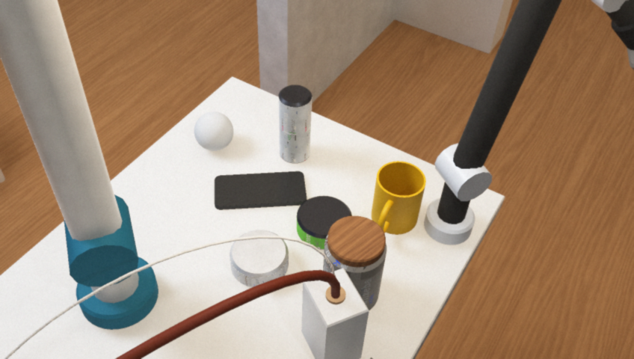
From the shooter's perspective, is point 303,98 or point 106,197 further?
point 303,98

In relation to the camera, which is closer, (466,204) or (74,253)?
(74,253)

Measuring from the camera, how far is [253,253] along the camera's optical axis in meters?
0.94

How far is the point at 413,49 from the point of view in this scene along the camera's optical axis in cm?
271.0

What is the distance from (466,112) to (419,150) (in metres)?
0.29

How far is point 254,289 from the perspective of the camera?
0.60 m

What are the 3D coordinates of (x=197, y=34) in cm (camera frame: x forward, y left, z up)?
(273.3, 50.2, 60.5)

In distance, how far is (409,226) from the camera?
3.307 ft

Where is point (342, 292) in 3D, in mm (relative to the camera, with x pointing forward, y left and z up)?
(789, -31, -137)

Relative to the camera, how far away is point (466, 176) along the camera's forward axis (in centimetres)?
89.6

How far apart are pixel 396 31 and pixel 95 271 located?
7.295 ft

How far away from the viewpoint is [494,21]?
259.5cm

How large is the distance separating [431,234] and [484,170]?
0.490 feet

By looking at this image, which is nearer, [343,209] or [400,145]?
[343,209]

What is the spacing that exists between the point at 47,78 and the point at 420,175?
56.7 centimetres

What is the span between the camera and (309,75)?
2.33m

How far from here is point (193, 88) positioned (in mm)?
2494
